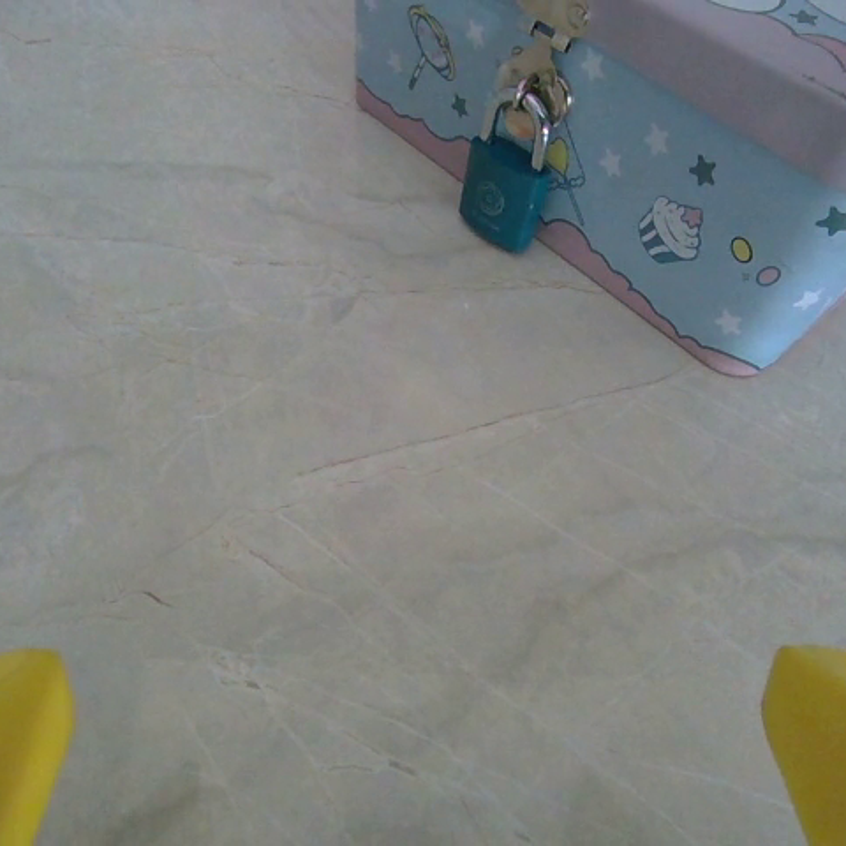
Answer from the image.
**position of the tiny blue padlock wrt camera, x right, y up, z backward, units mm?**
[25, 67, -187]

